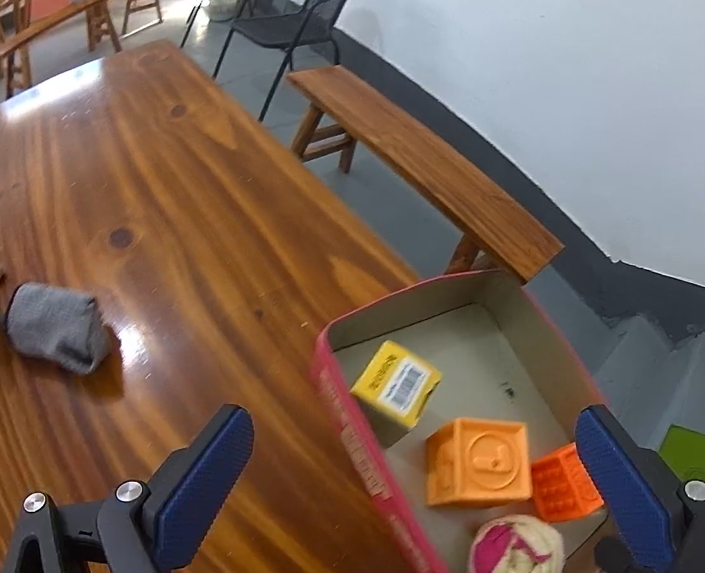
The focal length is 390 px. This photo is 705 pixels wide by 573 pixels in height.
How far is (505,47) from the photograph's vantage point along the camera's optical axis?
1.255 m

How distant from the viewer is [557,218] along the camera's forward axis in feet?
4.547

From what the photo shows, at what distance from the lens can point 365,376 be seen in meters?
0.238

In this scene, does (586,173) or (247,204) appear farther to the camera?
(586,173)

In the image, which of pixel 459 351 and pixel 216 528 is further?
pixel 459 351

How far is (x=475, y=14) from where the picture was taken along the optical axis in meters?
1.285

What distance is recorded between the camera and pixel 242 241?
1.154 feet

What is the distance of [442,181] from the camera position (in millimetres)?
958

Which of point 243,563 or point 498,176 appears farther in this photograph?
point 498,176

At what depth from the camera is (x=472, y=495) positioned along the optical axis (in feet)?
0.661

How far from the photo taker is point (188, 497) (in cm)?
7.4

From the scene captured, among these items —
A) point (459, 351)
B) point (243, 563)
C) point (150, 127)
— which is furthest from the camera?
point (150, 127)

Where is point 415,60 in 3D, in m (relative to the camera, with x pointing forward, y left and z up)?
(1.655, -0.265, 1.092)

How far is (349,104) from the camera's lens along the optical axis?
110.4 centimetres

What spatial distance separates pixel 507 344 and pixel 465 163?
2.694 ft

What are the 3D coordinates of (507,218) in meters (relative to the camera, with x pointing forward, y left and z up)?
(0.928, -0.389, 0.174)

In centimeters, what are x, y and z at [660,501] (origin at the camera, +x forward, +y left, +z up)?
(5.2, -6.0, -4.4)

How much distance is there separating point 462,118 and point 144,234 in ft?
5.182

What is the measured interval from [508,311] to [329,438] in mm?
189

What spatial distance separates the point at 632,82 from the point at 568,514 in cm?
134.4

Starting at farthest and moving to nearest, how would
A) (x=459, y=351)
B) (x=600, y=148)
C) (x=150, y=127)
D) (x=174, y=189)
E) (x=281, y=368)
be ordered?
(x=600, y=148) > (x=150, y=127) > (x=174, y=189) > (x=459, y=351) > (x=281, y=368)

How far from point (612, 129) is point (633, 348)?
2.559 feet

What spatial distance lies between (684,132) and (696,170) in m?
0.131
